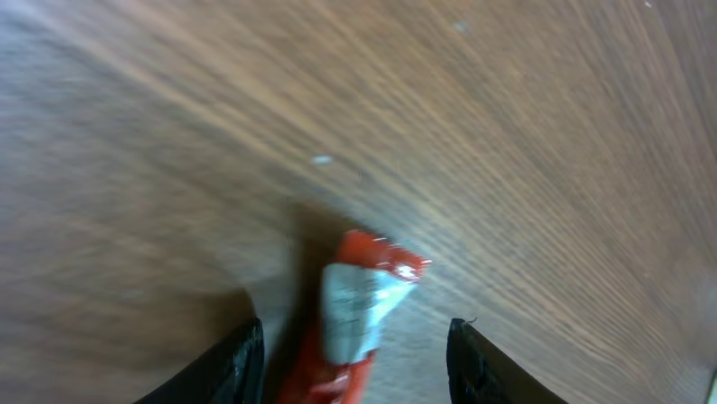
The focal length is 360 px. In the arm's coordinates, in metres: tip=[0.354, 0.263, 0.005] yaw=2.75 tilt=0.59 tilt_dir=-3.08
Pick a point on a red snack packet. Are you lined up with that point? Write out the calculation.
Red snack packet: at (356, 309)
Spot straight below the gripper: (354, 334)
Offset right in the image ≈ 0.001 m
Offset up in the image ≈ 0.008 m
Image right, in the arm's axes = (cos(yaw), sin(yaw)) = (cos(2.75), sin(2.75)) = (-0.924, 0.382)
Image up, in the arm's axes = (-sin(yaw), cos(yaw)) = (-0.382, -0.924)
Move = offset right × image right + offset up × image up = 0.001 × (-0.924, 0.382) + 0.008 × (-0.382, -0.924) = (-0.004, -0.007) m
Goal = tip + move = (0.354, 0.263) + (-0.004, -0.007) = (0.350, 0.256) m
Length of the move = √((-0.004)² + (-0.007)²) = 0.008 m
Lined up (within 0.02 m)? 0.008 < 0.02, so yes
